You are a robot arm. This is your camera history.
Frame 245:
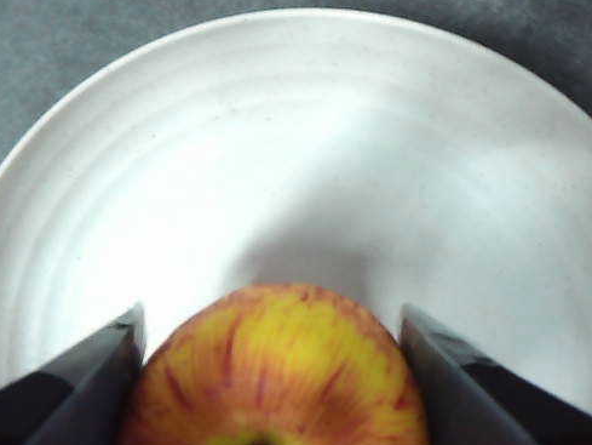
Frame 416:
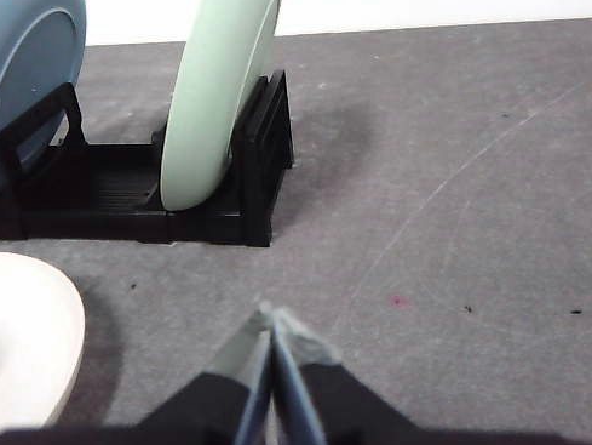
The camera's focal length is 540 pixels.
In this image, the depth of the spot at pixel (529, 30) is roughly sixty-six centimetres.
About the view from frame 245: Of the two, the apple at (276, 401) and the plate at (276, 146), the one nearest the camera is the apple.
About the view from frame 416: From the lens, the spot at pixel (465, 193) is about thirty-nine centimetres away.
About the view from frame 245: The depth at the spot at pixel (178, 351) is ten centimetres.
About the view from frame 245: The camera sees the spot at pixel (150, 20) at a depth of seventeen centimetres.
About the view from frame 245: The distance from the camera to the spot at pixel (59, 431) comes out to nine centimetres.
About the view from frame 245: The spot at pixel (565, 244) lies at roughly fourteen centimetres from the camera.
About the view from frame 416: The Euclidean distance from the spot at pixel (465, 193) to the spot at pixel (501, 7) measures forty-two centimetres.
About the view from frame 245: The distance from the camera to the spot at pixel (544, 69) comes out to sixteen centimetres.
